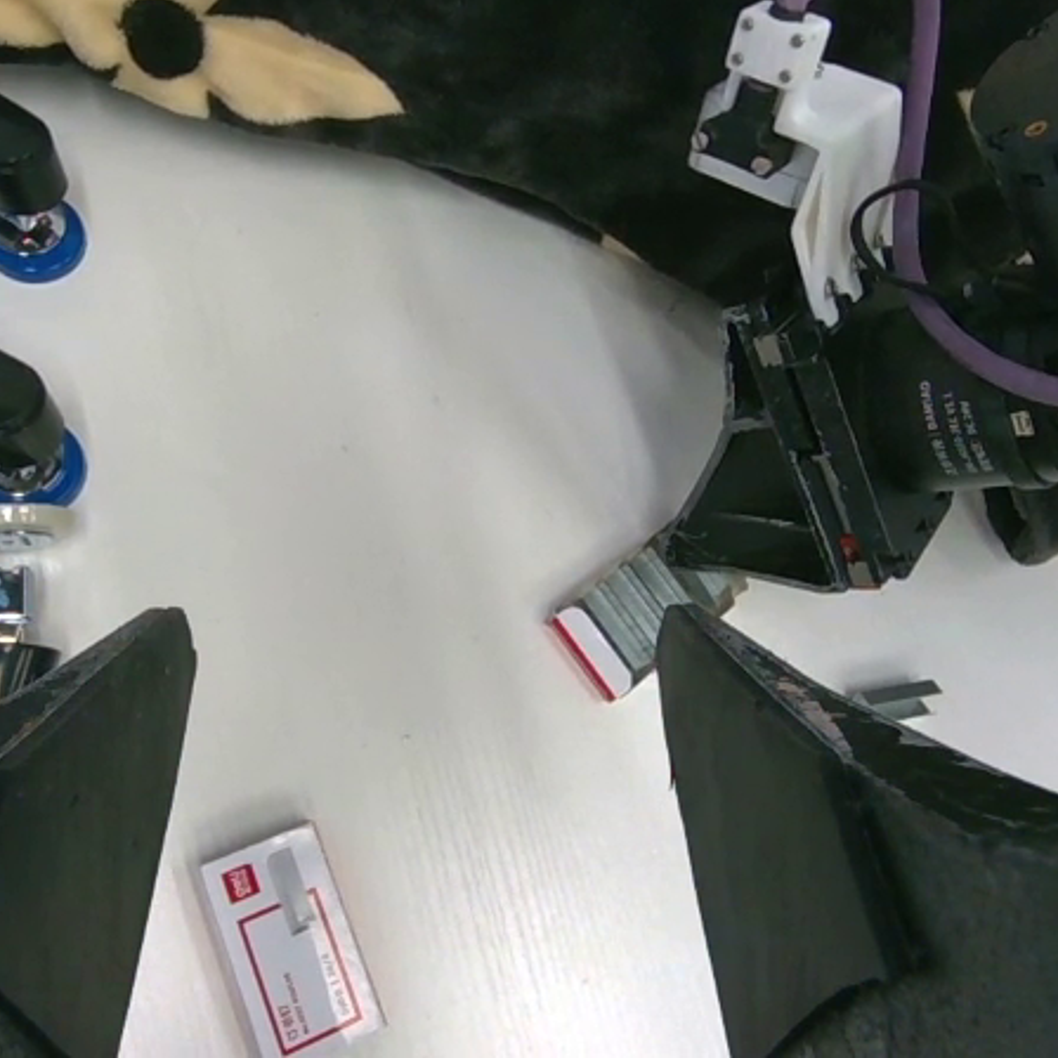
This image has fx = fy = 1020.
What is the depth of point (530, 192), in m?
0.425
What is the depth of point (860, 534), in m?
0.306
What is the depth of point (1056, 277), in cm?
23.8
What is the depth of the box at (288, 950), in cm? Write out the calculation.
Real span ~ 3.8 cm
Edge pixels: (233, 971), (350, 928)
Span in the image = sqrt((350 - 233)**2 + (971 - 928)**2) = 125 px
Depth = focal length * real span / span in the image = 1020 * 3.8 / 125 = 31.0 cm
